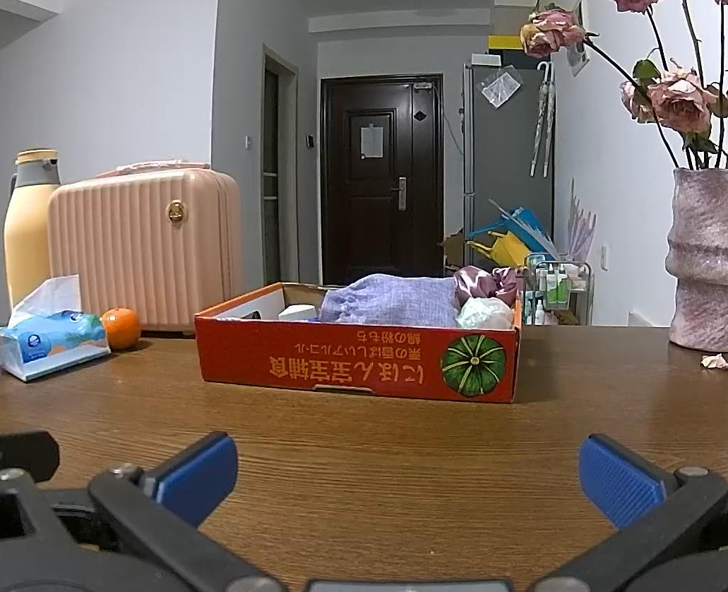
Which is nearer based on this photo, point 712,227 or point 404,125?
point 712,227

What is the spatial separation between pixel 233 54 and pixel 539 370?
10.290ft

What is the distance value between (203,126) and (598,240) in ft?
7.27

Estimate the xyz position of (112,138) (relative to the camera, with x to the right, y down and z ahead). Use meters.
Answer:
(-1.598, -0.990, 2.948)

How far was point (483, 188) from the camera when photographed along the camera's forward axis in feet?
10.11

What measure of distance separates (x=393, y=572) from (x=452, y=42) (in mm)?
5035

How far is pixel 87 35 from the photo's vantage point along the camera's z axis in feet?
9.39

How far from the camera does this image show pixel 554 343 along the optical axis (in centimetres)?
65.5

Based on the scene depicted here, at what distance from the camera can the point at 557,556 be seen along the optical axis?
24.2 cm

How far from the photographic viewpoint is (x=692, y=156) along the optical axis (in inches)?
22.38

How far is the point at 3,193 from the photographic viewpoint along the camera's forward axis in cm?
316.7

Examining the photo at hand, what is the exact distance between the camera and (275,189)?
417.6cm

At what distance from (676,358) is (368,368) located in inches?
15.39

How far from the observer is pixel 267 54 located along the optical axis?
3582 millimetres

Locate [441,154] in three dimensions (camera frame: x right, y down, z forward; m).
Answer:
(0.714, -1.335, 4.793)

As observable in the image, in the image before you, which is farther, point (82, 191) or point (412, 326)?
point (82, 191)

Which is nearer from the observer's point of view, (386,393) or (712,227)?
(386,393)
